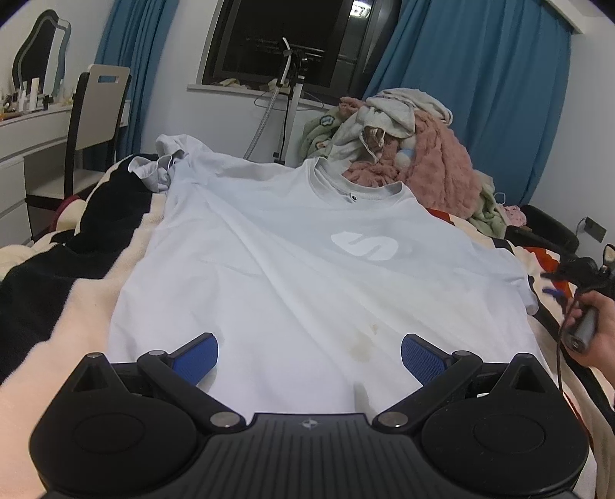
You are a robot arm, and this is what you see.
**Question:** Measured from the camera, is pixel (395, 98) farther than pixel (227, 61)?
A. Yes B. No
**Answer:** B

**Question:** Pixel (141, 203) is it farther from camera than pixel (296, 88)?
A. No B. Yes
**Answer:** A

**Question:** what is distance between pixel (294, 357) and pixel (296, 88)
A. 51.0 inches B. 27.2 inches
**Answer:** A

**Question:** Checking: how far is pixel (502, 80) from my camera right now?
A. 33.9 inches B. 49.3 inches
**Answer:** B

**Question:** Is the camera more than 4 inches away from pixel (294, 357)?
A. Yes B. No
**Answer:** A

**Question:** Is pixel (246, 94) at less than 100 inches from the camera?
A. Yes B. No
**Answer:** A

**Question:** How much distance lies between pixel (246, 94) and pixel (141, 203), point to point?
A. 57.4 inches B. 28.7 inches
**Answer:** A

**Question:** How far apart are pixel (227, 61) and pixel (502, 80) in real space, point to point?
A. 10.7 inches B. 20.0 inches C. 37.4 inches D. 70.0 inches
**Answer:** D

